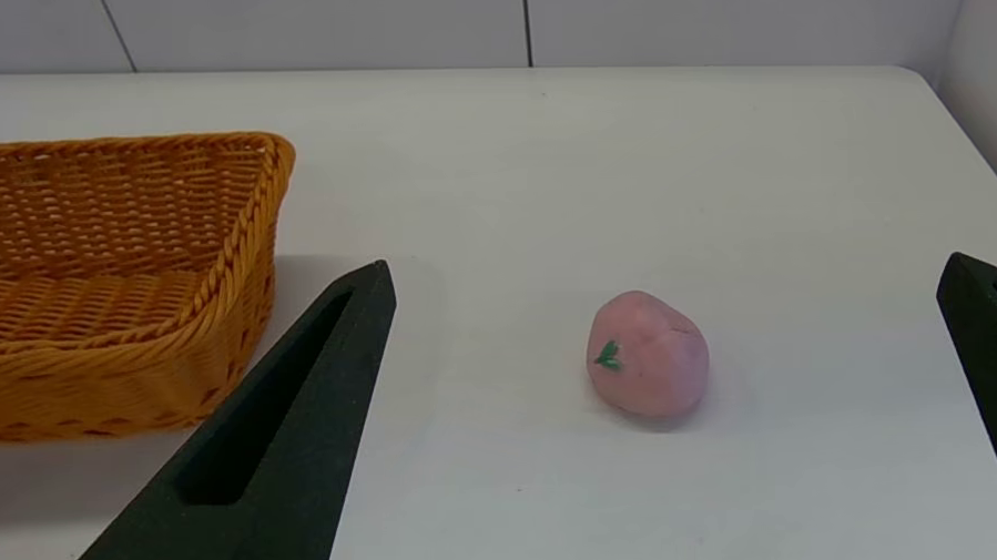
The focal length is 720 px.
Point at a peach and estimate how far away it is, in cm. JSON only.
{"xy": [649, 354], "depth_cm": 30.7}
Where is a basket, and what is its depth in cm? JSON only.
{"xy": [78, 285], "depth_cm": 41.1}
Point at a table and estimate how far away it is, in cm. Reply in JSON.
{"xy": [664, 550], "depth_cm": 27.6}
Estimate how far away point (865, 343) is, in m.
0.36
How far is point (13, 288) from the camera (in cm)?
40.9
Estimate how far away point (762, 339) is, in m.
0.37
